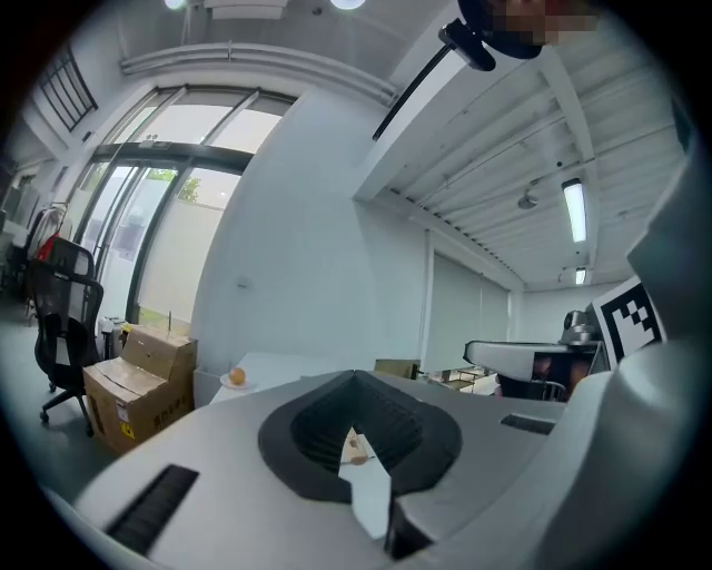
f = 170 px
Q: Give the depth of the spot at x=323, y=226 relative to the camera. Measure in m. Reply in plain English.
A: It's roughly 1.58 m from the lens.
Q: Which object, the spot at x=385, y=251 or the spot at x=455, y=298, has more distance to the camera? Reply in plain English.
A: The farther one is the spot at x=455, y=298.
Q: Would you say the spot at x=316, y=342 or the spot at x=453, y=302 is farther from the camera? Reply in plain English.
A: My answer is the spot at x=453, y=302.
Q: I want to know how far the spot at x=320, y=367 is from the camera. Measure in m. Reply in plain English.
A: Its depth is about 1.02 m.
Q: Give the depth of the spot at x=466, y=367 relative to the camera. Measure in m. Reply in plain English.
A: Maybe 2.54 m.
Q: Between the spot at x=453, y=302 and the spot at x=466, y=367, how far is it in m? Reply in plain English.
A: My estimate is 1.28 m.
